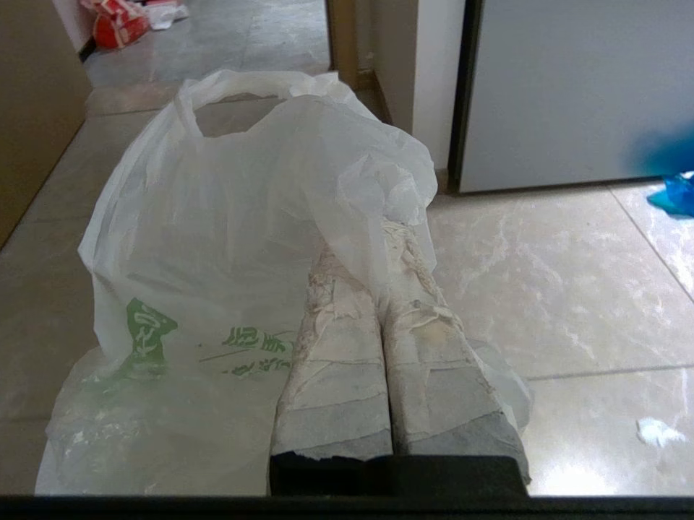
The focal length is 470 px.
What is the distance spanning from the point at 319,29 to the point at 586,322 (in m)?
1.788

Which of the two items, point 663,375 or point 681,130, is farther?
point 681,130

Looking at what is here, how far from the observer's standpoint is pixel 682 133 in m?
1.143

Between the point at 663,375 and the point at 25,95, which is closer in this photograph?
the point at 663,375

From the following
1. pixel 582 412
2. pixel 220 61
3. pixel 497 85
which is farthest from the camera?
pixel 220 61

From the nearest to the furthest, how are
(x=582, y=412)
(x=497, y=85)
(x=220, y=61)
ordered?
(x=582, y=412)
(x=497, y=85)
(x=220, y=61)

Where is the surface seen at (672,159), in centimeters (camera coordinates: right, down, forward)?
(81.4, -25.2, 119.2)

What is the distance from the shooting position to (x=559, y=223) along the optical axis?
3.744 ft

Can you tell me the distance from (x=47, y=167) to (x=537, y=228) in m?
1.434

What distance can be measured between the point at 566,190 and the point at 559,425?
2.176 feet

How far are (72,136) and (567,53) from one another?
5.003 feet

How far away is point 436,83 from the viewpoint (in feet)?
3.420

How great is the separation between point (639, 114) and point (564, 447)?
783 millimetres

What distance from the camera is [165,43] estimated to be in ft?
7.077

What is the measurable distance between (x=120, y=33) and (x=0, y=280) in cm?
151.0

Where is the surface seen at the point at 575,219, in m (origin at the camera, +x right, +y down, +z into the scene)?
(0.551, -0.096, 1.146)

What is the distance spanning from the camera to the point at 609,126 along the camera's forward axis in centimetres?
110.8

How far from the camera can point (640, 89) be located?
1.047 m

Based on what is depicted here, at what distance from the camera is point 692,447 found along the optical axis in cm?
76.1

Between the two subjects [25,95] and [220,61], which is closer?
[25,95]

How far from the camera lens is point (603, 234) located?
3.639ft

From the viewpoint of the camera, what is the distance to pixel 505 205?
47.19 inches

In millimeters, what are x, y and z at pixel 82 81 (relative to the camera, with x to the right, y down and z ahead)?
(-990, -666, 1700)
